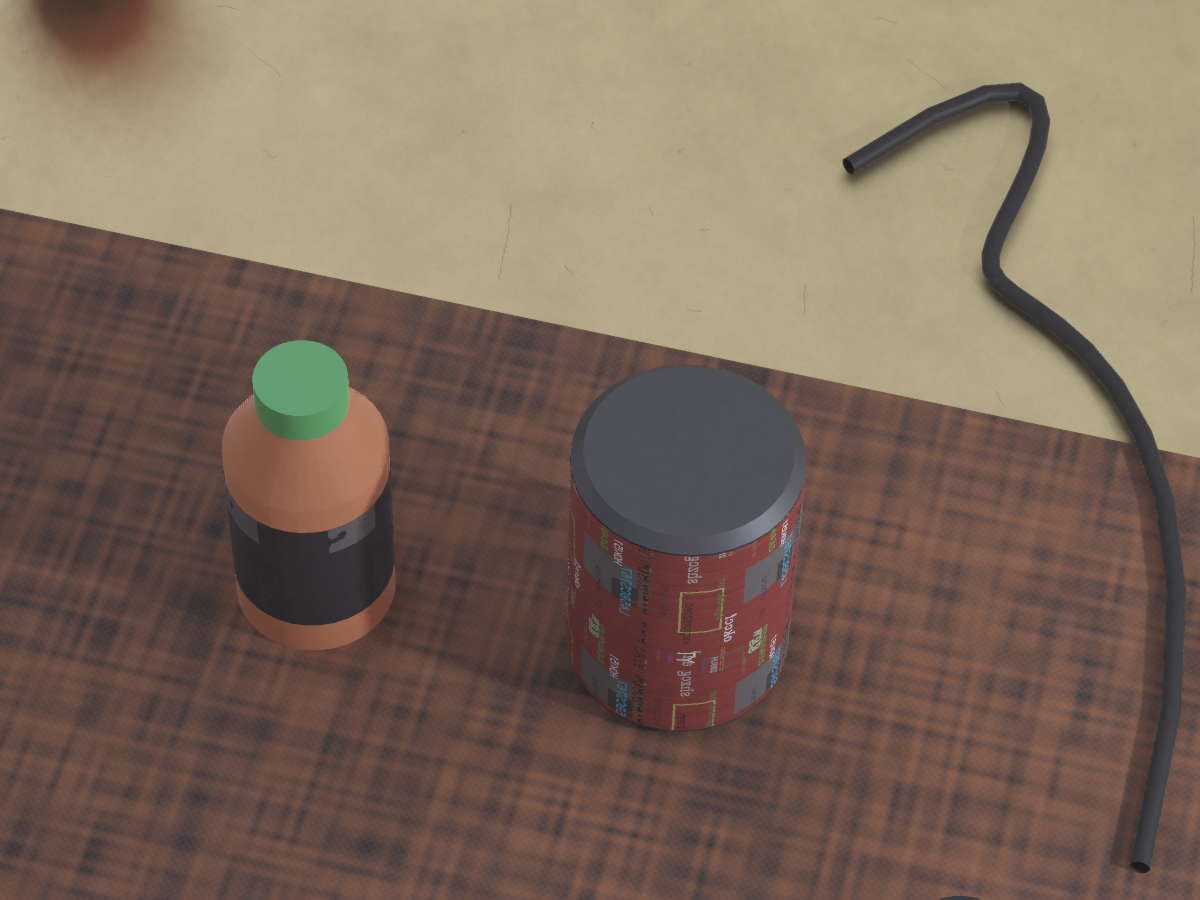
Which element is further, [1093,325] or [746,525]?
[1093,325]

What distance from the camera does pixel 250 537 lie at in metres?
1.206

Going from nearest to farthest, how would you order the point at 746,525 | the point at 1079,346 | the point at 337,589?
the point at 746,525 < the point at 337,589 < the point at 1079,346

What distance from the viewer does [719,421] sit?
3.836 feet

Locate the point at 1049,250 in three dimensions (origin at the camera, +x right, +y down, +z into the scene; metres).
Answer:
(0.164, -0.073, 1.357)

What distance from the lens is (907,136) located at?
54.37 inches

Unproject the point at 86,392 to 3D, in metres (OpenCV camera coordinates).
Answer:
(-0.181, -0.020, 1.310)

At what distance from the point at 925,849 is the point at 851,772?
1.45 inches

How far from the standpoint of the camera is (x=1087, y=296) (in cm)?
134.4

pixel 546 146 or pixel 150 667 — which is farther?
pixel 546 146

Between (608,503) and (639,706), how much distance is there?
0.316ft

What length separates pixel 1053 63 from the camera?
141.1 cm

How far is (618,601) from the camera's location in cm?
117.6

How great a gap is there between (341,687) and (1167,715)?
0.274 m

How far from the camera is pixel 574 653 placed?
1.231 metres

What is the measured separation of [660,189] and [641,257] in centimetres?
3.3

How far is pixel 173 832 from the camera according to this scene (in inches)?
47.41
